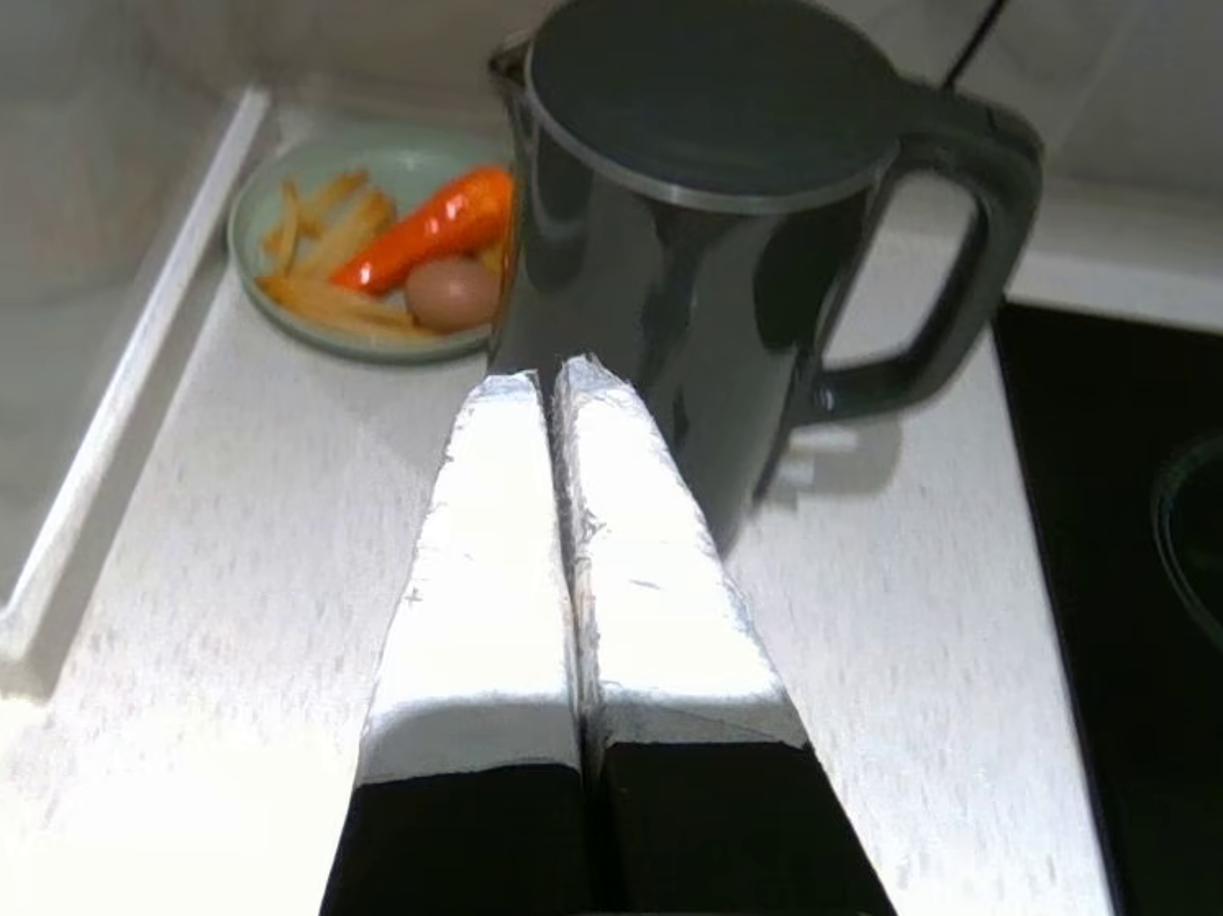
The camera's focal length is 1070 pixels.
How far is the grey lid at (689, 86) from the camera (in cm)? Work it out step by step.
True size ≈ 12.9 cm
Edge pixels: (529, 46), (897, 138)
Apparent size = √((897 − 529)² + (138 − 46)²) = 379 px
Distance = focal length × true size ÷ apparent size = 1070 × 12.9 ÷ 379 = 36.4 cm
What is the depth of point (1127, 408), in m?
0.602
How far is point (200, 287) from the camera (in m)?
0.604
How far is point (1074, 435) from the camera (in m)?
0.589
